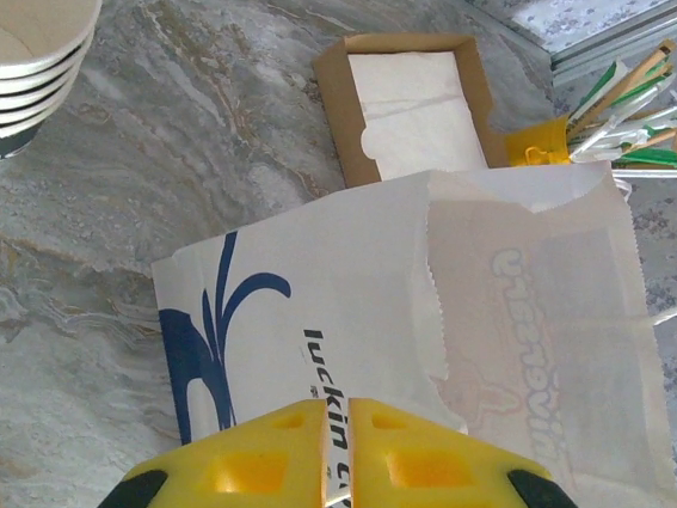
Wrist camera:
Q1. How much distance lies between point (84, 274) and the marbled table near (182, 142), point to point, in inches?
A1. ~5 in

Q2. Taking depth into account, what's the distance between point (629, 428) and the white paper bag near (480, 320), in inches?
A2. ~3 in

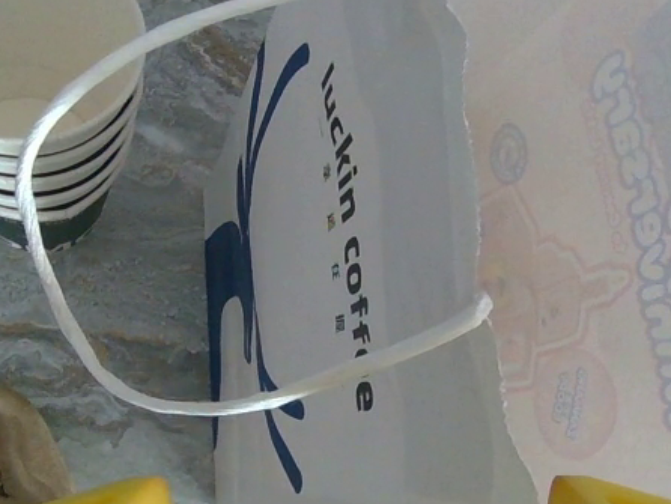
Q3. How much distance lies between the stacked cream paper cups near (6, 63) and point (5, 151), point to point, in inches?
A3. ~4 in

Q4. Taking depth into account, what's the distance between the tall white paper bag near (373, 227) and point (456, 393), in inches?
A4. ~2 in

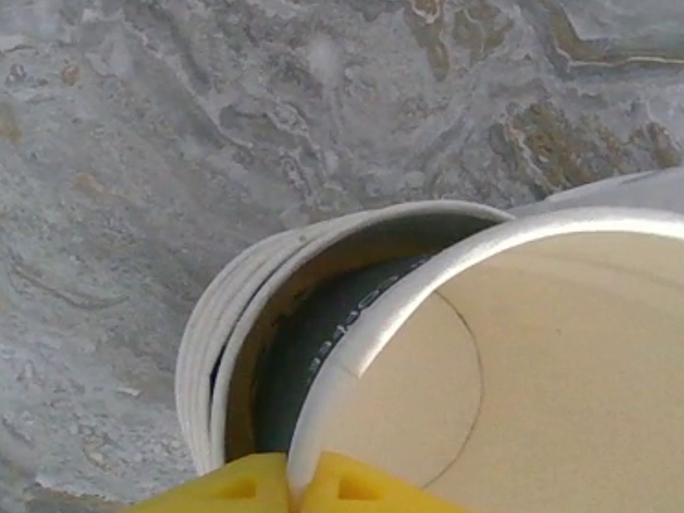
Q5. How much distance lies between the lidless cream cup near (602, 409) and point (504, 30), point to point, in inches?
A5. ~10 in

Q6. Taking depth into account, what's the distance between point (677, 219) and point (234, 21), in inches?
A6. ~10 in

